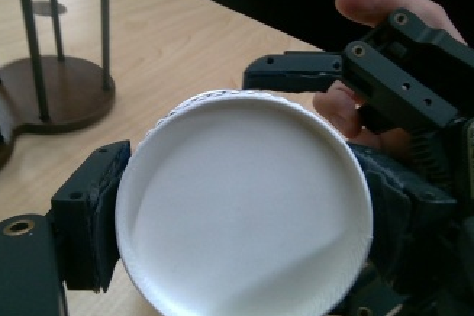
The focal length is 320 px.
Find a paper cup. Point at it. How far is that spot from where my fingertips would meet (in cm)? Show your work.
Where the fingertips would meet: pixel (228, 179), depth ≈ 11.4 cm
Paper cup: pixel (245, 210), depth ≈ 8.2 cm
Ahead = object depth - fingertip depth = 8.2 - 11.4 = -3.2 cm
Right of the fingertips ≈ 0.2 cm
Down from the fingertips ≈ 0.6 cm
Distance = √(ahead² + right² + down²) = √((-3.2)² + 0.2² + 0.6²) = 3.3 cm
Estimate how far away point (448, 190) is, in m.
0.121
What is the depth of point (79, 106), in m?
0.268
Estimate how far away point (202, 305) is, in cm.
8.2
